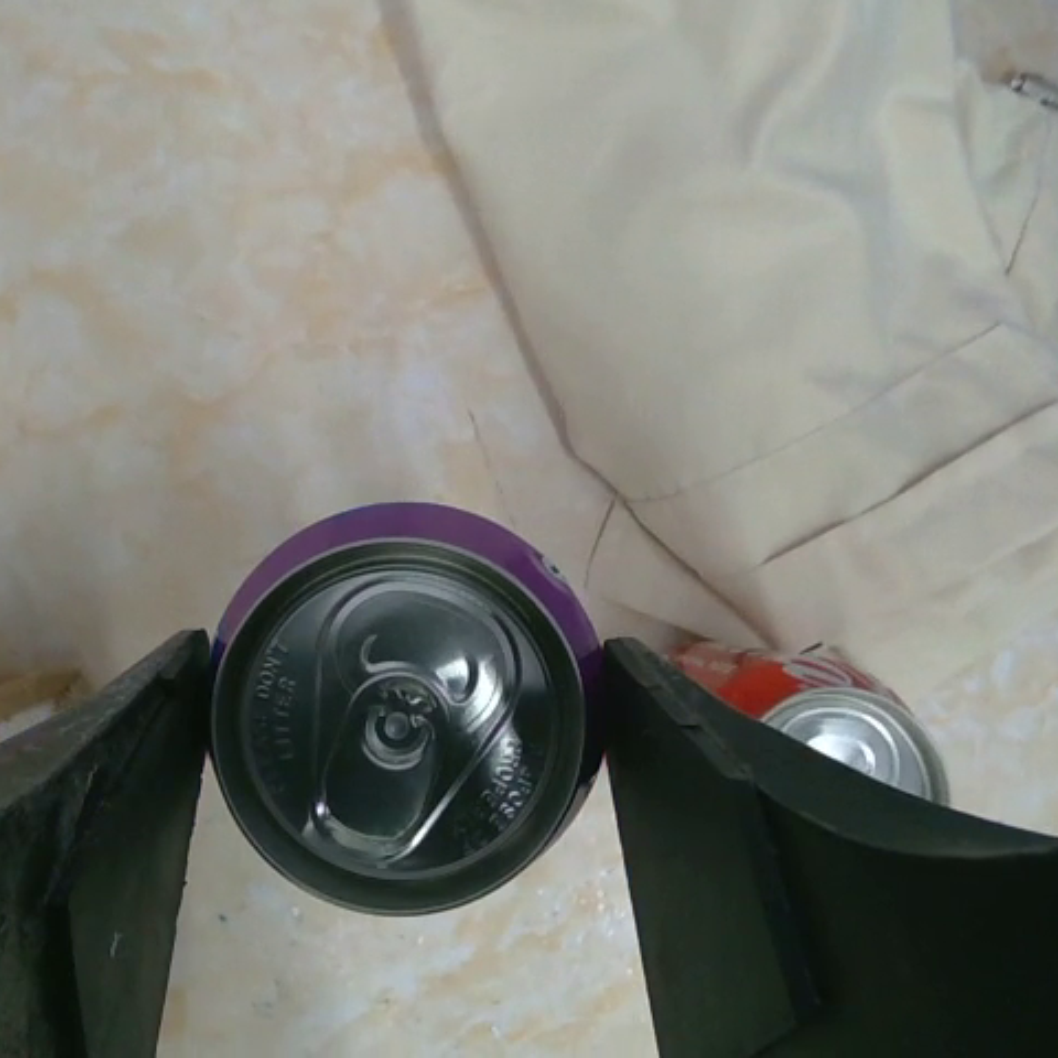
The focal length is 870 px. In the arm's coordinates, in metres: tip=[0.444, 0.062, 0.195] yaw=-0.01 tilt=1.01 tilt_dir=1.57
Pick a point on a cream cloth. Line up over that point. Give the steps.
Cream cloth: at (783, 241)
Where the gripper would land: (416, 653)
Error right in the image ≈ 0.117 m
Error up in the image ≈ 0.136 m
Image right, in the arm's axes = (cos(yaw), sin(yaw)) = (cos(-0.01), sin(-0.01)) = (1.000, -0.010)
Image up, in the arm's axes = (-sin(yaw), cos(yaw)) = (0.010, 1.000)
Move = error right · image right + error up · image up = 0.117 · (1.000, -0.010) + 0.136 · (0.010, 1.000) = (0.118, 0.135) m
New position = tip + move = (0.444, 0.062) + (0.118, 0.135) = (0.562, 0.197) m
Length of the move = √(0.118² + 0.135²) = 0.179 m
Already lined up (within 0.02 m)? 0.179 ≥ 0.02, so no
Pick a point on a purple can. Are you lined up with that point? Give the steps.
Purple can: at (406, 715)
Where the gripper would land: (416, 653)
Error right in the image ≈ -0.001 m
Error up in the image ≈ -0.009 m
Image right, in the arm's axes = (cos(yaw), sin(yaw)) = (cos(-0.01), sin(-0.01)) = (1.000, -0.010)
Image up, in the arm's axes = (-sin(yaw), cos(yaw)) = (0.010, 1.000)
Move = error right · image right + error up · image up = -0.001 · (1.000, -0.010) + (-0.009) · (0.010, 1.000) = (-0.001, -0.009) m
New position = tip + move = (0.444, 0.062) + (-0.001, -0.009) = (0.443, 0.053) m
Length of the move = √((-0.001)² + (-0.009)²) = 0.009 m
Lined up (within 0.02 m)? 0.009 < 0.02, so yes
